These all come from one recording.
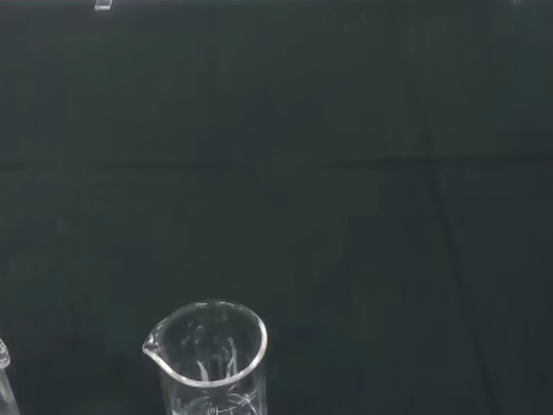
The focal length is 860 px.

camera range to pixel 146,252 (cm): 71.0
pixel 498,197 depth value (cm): 76.2
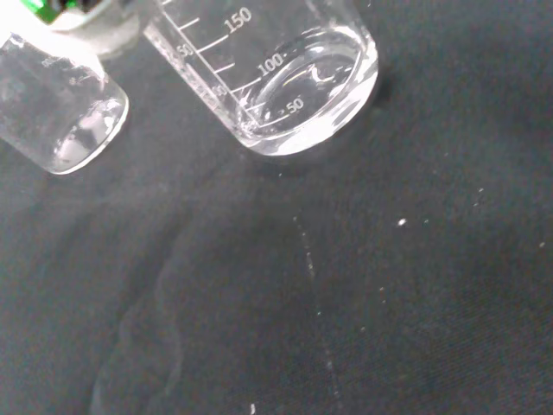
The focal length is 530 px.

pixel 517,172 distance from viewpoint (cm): 13.9
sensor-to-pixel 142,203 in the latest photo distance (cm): 23.1
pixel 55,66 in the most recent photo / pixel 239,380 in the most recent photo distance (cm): 19.6
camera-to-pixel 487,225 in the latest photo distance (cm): 13.5
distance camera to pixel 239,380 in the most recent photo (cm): 14.7
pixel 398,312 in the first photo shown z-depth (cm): 66.0
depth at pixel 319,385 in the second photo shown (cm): 13.3
